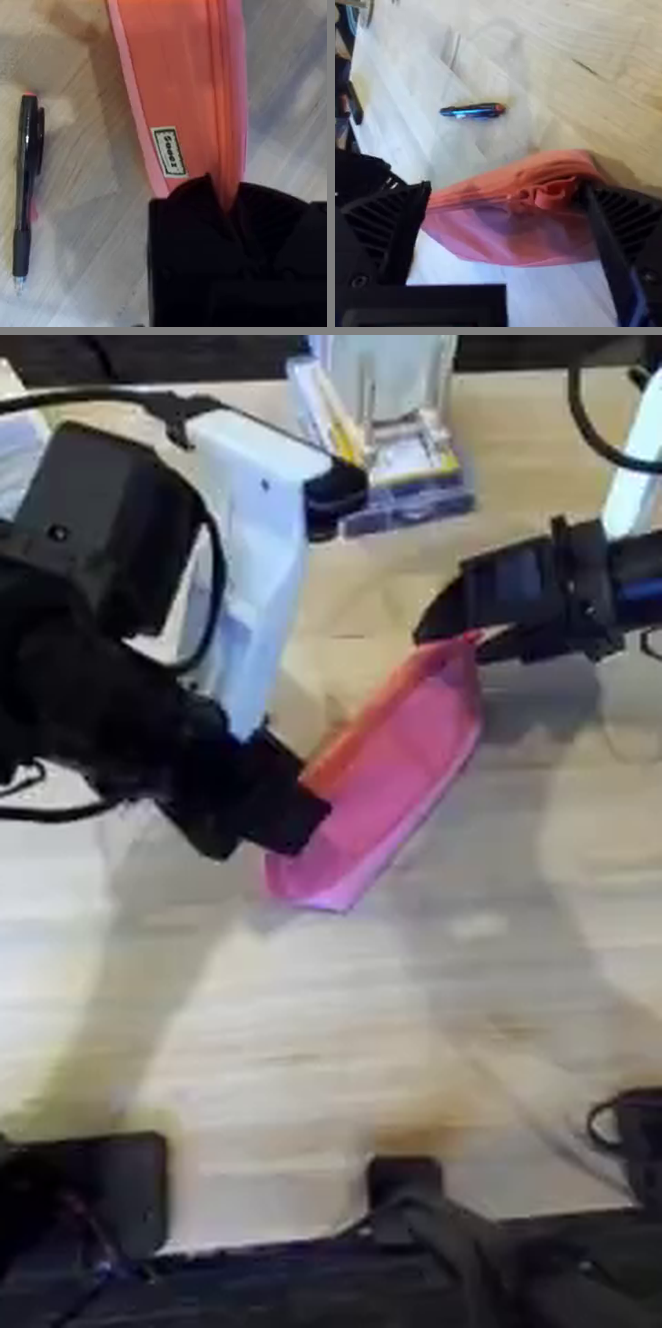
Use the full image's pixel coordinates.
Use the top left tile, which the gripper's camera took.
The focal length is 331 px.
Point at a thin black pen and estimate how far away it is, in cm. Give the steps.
Location: (26, 195)
Opposite edges: (23, 282), (32, 94)
Size in pixels = √((32 - 23)² + (282 - 94)²) = 188 px
True size ≈ 13.5 cm
Depth = focal length · true size / size in pixels = 331 · 13.5 / 188 = 23.8 cm
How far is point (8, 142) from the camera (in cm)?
22.9
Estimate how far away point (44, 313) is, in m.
0.255
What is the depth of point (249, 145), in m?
0.285
